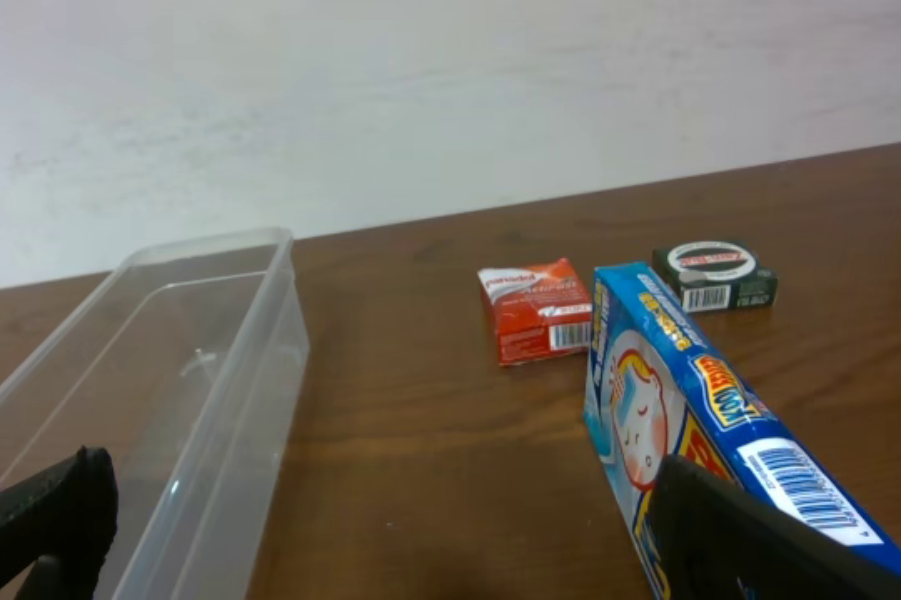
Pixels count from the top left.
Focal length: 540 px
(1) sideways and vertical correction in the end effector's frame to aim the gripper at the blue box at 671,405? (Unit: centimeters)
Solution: Right: 10.8 cm, then down: 4.9 cm.
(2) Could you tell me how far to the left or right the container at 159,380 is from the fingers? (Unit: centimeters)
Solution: Left: 16.8 cm.
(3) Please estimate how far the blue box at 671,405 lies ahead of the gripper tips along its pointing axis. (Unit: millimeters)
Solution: ~96 mm.
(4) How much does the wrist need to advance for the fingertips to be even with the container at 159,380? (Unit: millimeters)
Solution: ~267 mm.
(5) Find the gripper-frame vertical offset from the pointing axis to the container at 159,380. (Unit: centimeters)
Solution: Down: 15.2 cm.
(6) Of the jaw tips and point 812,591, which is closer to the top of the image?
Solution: The jaw tips.
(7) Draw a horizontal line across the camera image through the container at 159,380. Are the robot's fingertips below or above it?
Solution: Below.
